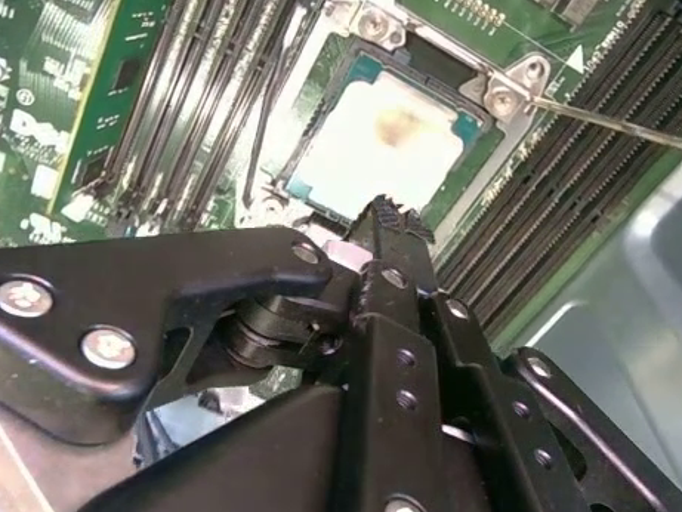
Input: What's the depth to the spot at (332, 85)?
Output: 18.5cm
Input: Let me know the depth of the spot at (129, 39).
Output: 16.0cm
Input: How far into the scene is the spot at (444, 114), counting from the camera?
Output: 18.6cm
